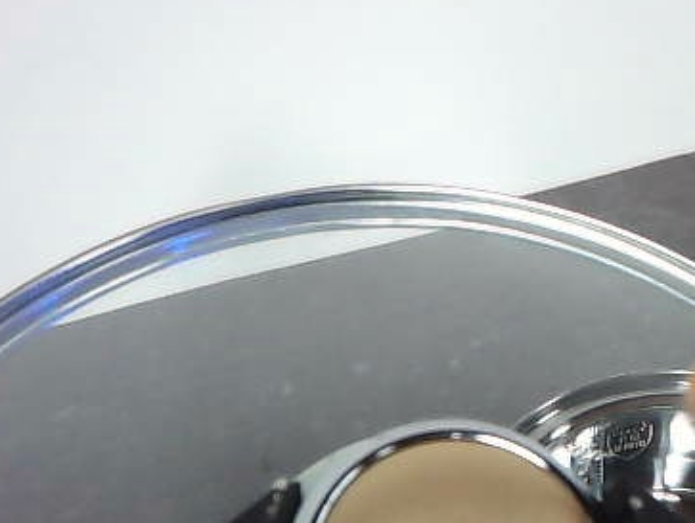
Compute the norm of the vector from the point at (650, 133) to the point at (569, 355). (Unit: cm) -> Around 30.8 cm, point to point.
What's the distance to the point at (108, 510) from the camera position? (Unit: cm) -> It's roughly 66.1 cm from the lens.
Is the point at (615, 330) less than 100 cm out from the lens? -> yes
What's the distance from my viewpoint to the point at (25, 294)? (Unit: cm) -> Looks like 20.1 cm.
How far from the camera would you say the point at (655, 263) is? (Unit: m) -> 0.209 m from the camera.
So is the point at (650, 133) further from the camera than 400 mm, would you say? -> yes
